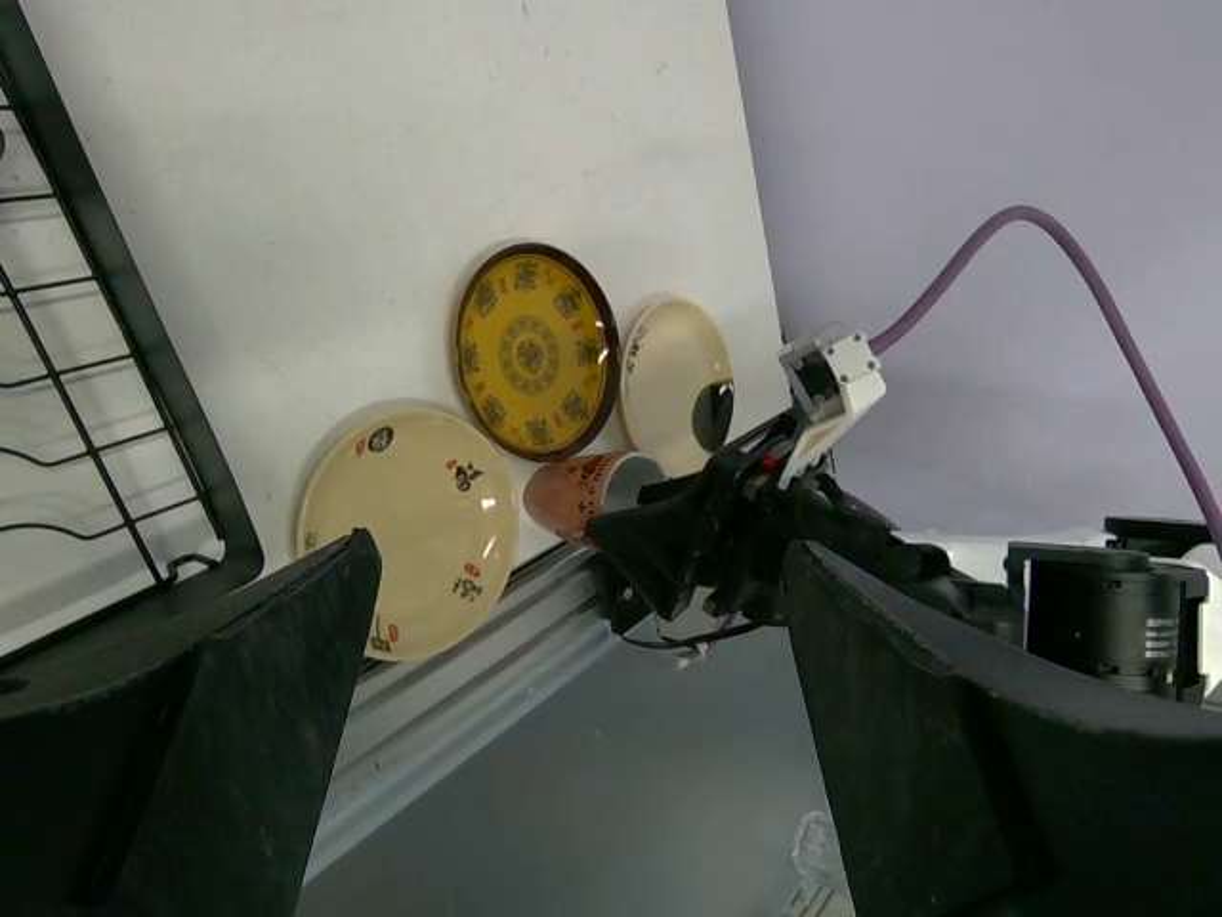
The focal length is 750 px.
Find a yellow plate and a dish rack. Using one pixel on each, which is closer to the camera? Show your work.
Yellow plate: pixel (537, 339), depth ≈ 53.2 cm
Dish rack: pixel (125, 514), depth ≈ 34.7 cm
Depths: 34.7 < 53.2
Answer: dish rack
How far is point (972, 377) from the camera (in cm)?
71.7
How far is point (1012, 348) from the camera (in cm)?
68.4
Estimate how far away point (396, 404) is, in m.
0.459
